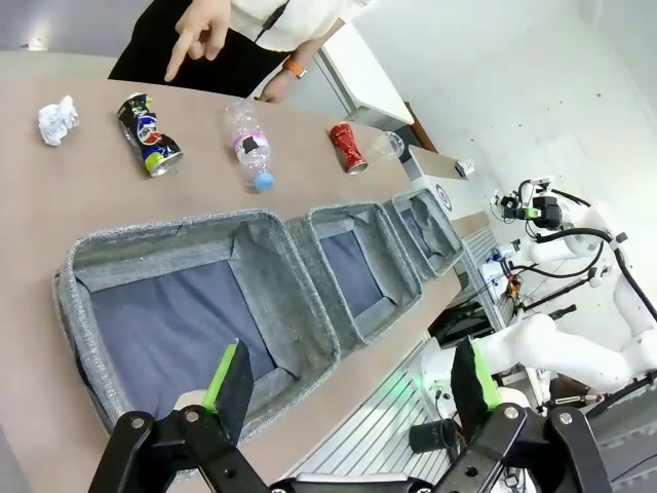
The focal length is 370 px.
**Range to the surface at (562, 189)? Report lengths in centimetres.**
Around 306 cm.

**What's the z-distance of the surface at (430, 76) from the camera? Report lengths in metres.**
About 3.50 m.

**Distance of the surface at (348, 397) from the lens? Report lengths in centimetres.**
The surface at (348, 397) sits about 56 cm away.

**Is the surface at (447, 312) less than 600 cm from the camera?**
Yes

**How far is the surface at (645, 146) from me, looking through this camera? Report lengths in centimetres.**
The depth is 250 cm.

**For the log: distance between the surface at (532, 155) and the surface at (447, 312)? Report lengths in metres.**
Best guess: 2.01 m.

